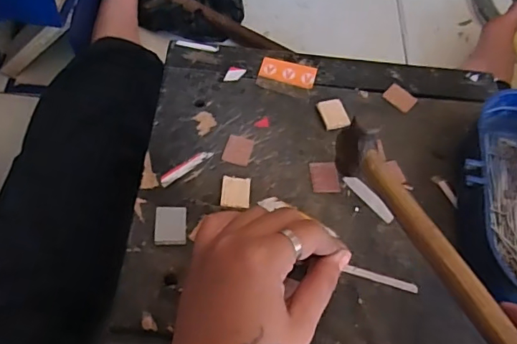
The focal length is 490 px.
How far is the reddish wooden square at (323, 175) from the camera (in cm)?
35.8
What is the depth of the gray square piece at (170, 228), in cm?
32.5
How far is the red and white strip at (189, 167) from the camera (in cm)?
35.4
